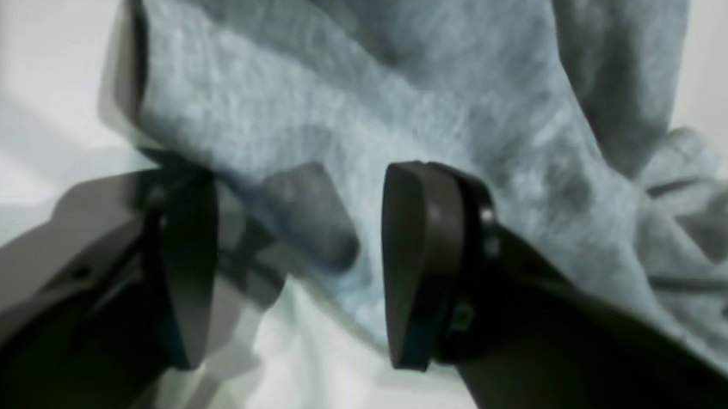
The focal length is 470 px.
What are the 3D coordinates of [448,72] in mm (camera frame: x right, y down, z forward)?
(25, -40, 150)

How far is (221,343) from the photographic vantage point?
125 mm

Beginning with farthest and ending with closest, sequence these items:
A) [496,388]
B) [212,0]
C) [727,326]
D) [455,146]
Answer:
[727,326] > [455,146] > [212,0] > [496,388]

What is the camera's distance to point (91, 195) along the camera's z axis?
3.96 inches

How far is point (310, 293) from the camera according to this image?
0.479 ft

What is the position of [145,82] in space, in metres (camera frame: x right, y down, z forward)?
(-0.052, -0.029, 0.107)

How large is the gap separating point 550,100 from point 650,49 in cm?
7.0

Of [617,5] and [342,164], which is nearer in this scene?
[342,164]

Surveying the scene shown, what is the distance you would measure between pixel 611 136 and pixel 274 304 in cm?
17.4

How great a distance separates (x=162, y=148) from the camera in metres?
0.111

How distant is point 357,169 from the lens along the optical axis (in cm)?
14.0

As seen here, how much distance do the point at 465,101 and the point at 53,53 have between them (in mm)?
118

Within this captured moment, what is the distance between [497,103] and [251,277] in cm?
9.9

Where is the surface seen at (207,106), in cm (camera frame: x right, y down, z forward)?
(-3.8, -2.4, 11.1)

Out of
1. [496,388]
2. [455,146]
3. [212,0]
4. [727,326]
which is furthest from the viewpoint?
[727,326]

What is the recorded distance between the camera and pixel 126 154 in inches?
4.16

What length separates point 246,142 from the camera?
117 millimetres

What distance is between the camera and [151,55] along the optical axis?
10.4cm

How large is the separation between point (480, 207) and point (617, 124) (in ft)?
0.551

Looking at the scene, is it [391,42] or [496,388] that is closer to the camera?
[496,388]

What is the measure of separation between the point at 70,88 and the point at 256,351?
8.4cm

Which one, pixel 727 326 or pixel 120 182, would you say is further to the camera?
pixel 727 326

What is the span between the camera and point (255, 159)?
11.9cm
